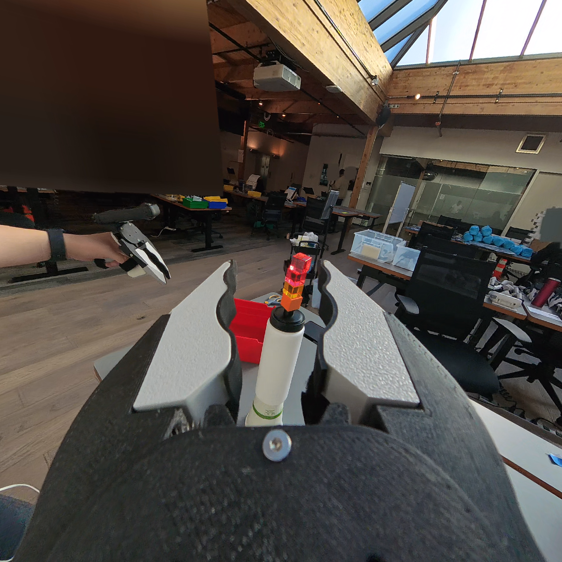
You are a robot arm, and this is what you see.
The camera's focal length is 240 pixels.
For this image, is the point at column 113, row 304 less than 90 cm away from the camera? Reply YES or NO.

NO

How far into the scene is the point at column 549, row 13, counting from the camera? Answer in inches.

It's about 151 in away.

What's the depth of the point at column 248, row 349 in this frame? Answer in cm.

Roughly 70 cm from the viewpoint.

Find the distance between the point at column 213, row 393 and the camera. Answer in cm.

Looks like 7 cm.

